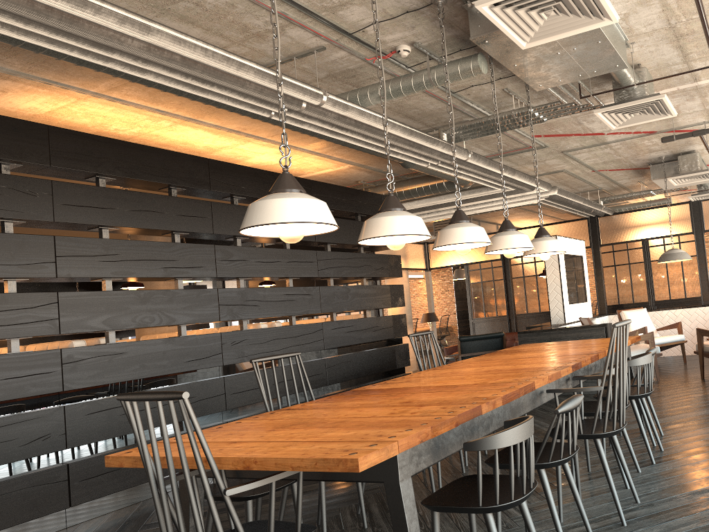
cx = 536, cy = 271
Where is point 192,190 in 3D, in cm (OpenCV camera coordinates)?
(-300, -71, 501)

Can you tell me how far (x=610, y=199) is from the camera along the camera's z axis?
34.3 feet

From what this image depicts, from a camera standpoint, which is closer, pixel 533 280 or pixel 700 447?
pixel 700 447

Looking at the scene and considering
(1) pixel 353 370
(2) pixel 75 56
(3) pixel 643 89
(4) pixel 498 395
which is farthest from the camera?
(1) pixel 353 370

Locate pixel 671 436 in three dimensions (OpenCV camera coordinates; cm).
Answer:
(108, 131, 461)

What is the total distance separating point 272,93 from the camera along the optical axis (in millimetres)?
3815

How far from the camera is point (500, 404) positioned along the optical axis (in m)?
2.50

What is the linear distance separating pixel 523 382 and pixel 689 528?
3.55ft

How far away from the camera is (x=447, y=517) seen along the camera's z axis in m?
3.32

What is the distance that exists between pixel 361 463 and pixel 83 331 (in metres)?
3.58

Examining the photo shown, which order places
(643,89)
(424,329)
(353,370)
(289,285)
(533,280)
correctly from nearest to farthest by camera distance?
(643,89), (289,285), (353,370), (533,280), (424,329)

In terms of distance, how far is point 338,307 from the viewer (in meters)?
6.40

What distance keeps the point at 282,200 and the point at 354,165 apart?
5.36 meters

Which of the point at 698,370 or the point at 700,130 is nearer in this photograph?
the point at 700,130

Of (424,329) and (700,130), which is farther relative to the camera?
(424,329)

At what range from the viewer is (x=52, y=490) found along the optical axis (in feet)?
12.4

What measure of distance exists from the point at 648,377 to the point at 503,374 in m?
1.27

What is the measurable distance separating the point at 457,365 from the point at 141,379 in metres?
2.49

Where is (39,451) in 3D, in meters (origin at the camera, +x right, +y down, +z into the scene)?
(-3.22, 1.16, 3.72)

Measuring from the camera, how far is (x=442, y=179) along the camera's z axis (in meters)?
6.91

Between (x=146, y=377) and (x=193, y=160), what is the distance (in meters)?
1.85

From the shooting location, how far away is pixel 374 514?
350 centimetres

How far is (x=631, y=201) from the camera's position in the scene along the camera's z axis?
1239cm
